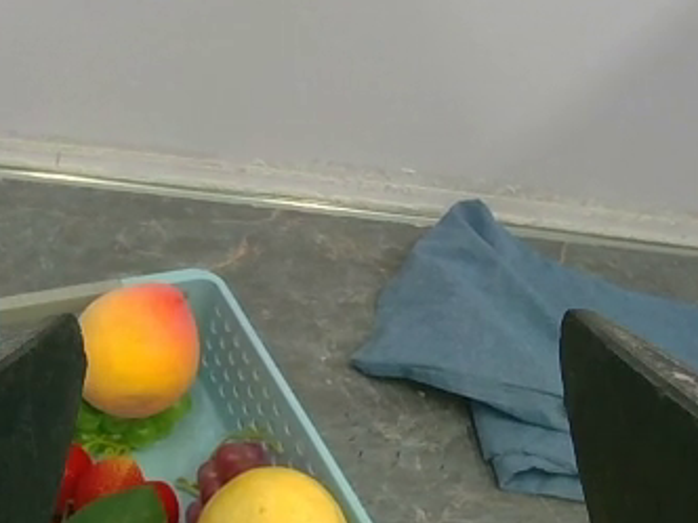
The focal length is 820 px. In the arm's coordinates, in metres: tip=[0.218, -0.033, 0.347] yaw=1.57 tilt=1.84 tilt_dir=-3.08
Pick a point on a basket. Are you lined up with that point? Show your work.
Basket: pixel (255, 404)
Where the gripper would land if it went straight down: below the picture
Offset right in the picture ≈ 0.022 m
Offset up in the picture ≈ 0.246 m
Picture right, in the arm's axes = (cos(yaw), sin(yaw)) = (cos(1.57), sin(1.57)) = (0.001, 1.000)
Picture up, in the arm's axes = (-sin(yaw), cos(yaw)) = (-1.000, 0.001)
Move = offset right * picture right + offset up * picture up = 0.022 * (0.001, 1.000) + 0.246 * (-1.000, 0.001) = (-0.246, 0.022) m
New position = tip + move = (0.218, -0.033) + (-0.246, 0.022) = (-0.028, -0.011) m
Distance to move = sqrt((-0.246)^2 + 0.022^2) = 0.247 m
Lined up (within 0.02 m)? 0.247 >= 0.02, so no
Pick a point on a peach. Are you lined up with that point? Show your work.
Peach: pixel (141, 341)
Where the gripper would land if it went straight down: below the picture
Offset right in the picture ≈ -0.051 m
Offset up in the picture ≈ 0.227 m
Picture right, in the arm's axes = (cos(yaw), sin(yaw)) = (cos(1.57), sin(1.57)) = (0.001, 1.000)
Picture up, in the arm's axes = (-sin(yaw), cos(yaw)) = (-1.000, 0.001)
Move = offset right * picture right + offset up * picture up = -0.051 * (0.001, 1.000) + 0.227 * (-1.000, 0.001) = (-0.227, -0.051) m
New position = tip + move = (0.218, -0.033) + (-0.227, -0.051) = (-0.009, -0.084) m
Distance to move = sqrt((-0.227)^2 + (-0.051)^2) = 0.233 m
Lined up (within 0.02 m)? 0.233 >= 0.02, so no
